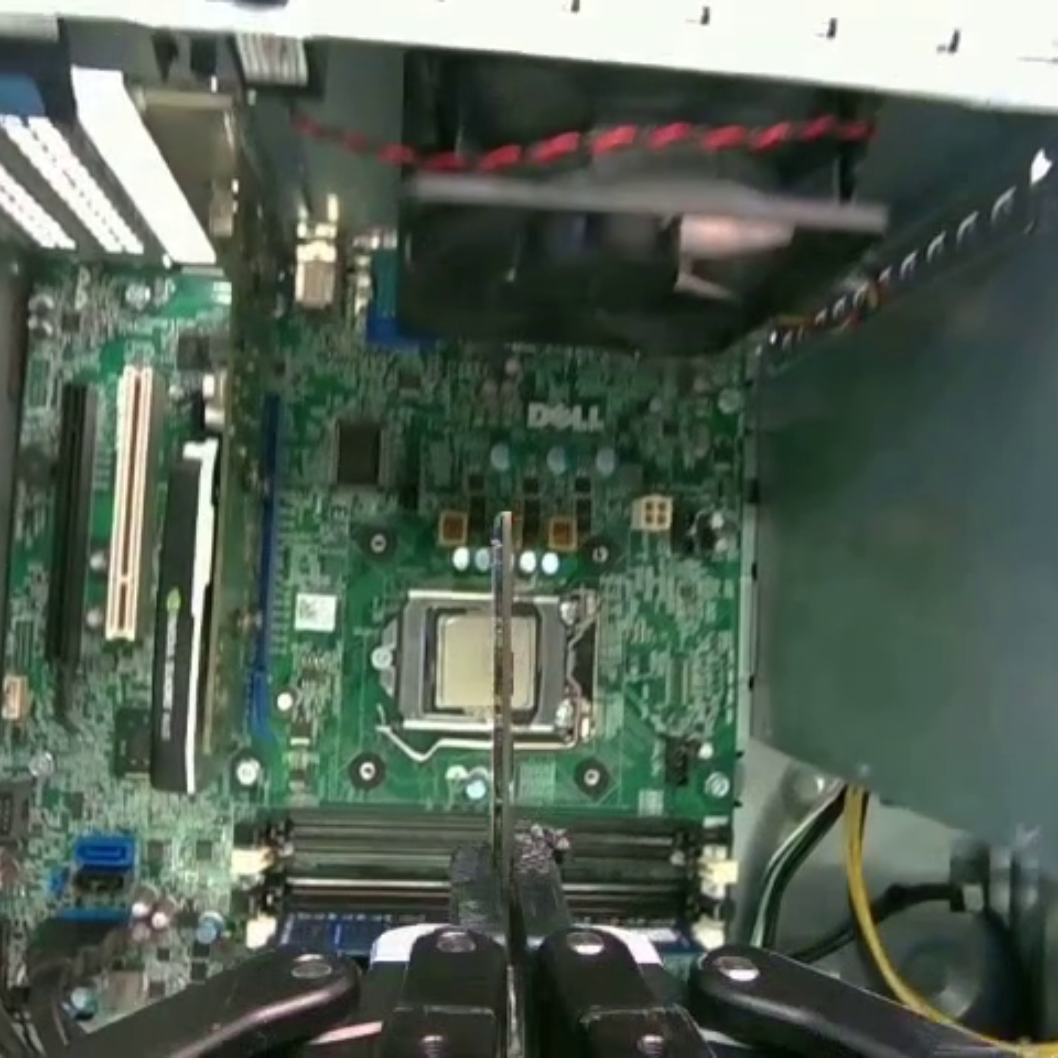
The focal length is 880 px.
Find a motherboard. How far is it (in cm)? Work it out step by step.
Pixel: (272, 468)
Endpoints: (6, 632), (737, 702)
Size in pixels = √((737 - 6)² + (702 - 632)²) = 734 px
Real size ≈ 24.5 cm
Depth = focal length · real size / size in pixels = 880 · 24.5 / 734 = 29.4 cm
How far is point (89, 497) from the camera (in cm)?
28.2
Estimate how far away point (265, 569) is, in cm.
28.7
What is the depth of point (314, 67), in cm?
15.5
